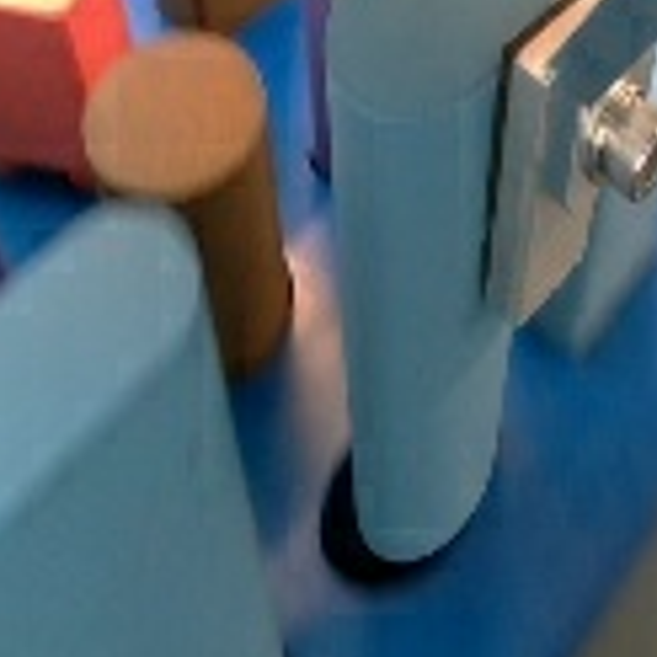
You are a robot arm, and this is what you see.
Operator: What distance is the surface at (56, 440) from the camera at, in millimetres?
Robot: Maybe 90 millimetres.
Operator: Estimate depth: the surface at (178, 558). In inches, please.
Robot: That's 4.5 inches.
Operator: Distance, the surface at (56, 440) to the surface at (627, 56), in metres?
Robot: About 0.080 metres apart.
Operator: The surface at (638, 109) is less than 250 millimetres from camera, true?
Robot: Yes.
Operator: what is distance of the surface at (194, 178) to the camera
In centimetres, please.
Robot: Depth: 17.9 centimetres.
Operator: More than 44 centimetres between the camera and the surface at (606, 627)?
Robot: No.
